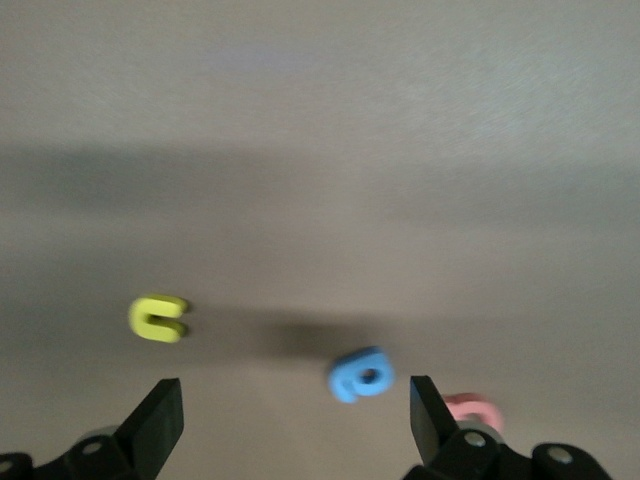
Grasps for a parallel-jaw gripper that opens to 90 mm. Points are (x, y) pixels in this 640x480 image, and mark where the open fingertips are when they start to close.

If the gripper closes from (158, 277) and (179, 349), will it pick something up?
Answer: Yes

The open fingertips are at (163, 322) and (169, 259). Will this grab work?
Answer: No

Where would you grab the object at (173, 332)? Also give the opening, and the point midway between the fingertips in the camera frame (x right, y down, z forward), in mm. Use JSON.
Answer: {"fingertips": [[159, 347], [162, 281]], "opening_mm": 39, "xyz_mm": [-86, 40, 207]}

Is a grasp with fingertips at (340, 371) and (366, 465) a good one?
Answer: No

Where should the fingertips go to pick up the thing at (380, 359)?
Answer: [[345, 338], [374, 405]]

